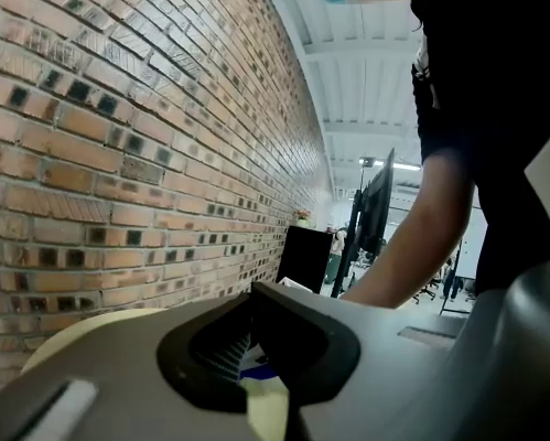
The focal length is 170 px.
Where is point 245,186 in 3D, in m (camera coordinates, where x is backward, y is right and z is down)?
(-0.815, -0.149, -0.170)

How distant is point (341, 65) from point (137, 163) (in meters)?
2.477

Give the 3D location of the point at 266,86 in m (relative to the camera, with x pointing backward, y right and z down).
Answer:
(-0.771, -0.032, -0.757)

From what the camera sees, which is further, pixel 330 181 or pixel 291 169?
pixel 330 181

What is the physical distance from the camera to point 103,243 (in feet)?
0.928

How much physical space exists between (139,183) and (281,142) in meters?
0.982

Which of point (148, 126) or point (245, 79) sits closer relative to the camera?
point (148, 126)

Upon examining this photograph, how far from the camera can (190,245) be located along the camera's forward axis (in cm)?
56.3

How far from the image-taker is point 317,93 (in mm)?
2129

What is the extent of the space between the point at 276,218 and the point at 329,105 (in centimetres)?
235.8

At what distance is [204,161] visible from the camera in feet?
1.755

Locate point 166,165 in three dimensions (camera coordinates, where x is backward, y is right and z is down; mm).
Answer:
(-406, -312, -156)

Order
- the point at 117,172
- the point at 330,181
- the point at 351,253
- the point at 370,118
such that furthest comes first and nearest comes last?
the point at 330,181
the point at 370,118
the point at 351,253
the point at 117,172

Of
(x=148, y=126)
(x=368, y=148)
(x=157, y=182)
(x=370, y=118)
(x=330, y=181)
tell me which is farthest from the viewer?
(x=330, y=181)

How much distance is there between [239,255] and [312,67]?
2.383 metres

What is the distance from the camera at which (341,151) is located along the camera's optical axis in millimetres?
3826

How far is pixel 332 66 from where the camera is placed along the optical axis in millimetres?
1581

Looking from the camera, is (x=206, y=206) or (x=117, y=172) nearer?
(x=117, y=172)

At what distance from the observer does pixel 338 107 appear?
238.8cm

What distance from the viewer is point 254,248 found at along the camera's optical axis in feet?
3.488

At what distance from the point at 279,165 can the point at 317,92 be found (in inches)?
75.74

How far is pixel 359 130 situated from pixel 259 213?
2.880m

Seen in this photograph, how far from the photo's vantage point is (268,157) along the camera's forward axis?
0.981m
